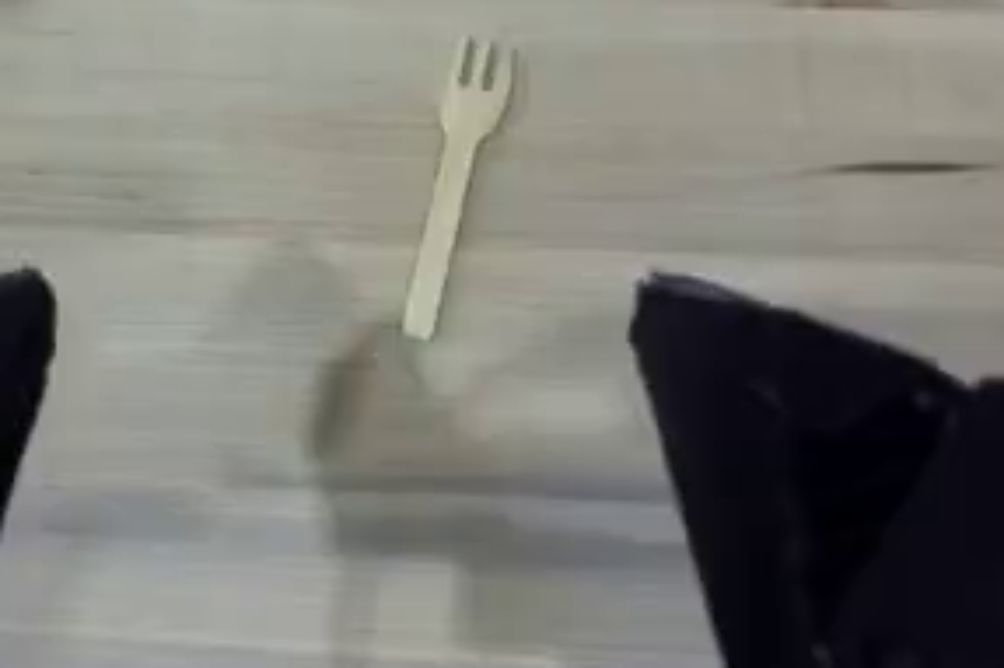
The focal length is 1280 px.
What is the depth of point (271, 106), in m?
0.47
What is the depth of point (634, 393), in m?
0.45
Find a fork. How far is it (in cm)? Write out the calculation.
Pixel: (481, 78)
Opposite edges: (408, 335), (491, 43)
Size in the image = √((491 - 408)² + (335 - 43)²) = 304 px
Real size ≈ 11.1 cm
Distance = focal length × real size / size in the image = 1280 × 11.1 / 304 = 46.7 cm
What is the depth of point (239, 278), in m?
0.47
